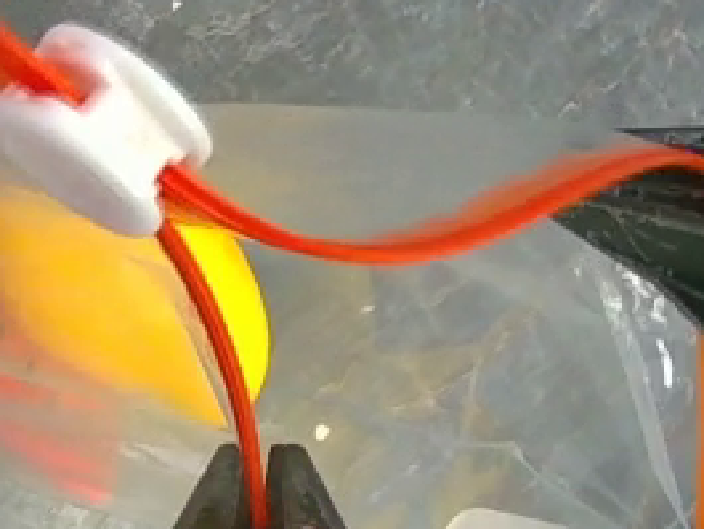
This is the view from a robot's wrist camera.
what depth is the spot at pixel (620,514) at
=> 21.0 inches
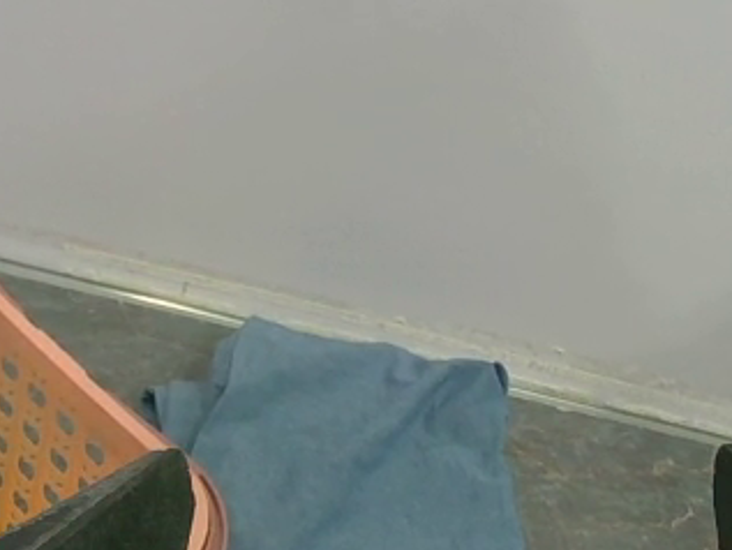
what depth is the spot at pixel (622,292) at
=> 31.4 inches
